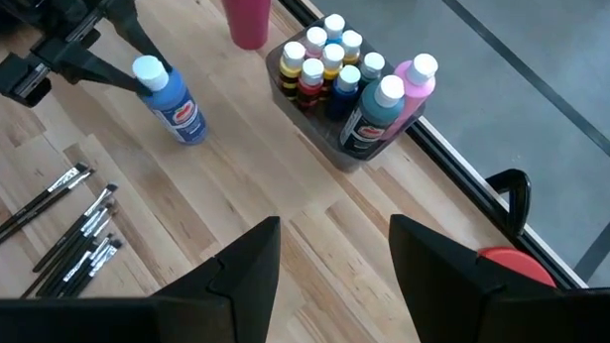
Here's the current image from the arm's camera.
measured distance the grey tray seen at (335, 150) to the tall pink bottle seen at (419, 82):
0.130m
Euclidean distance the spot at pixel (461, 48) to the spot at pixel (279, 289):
1.720m
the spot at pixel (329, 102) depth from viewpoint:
0.463m
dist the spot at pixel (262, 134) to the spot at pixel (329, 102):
0.110m
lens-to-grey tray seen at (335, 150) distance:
0.420m
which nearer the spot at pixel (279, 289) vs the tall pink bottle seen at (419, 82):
the tall pink bottle seen at (419, 82)
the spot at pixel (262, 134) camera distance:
0.482m
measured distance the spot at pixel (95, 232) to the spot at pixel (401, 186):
0.422m
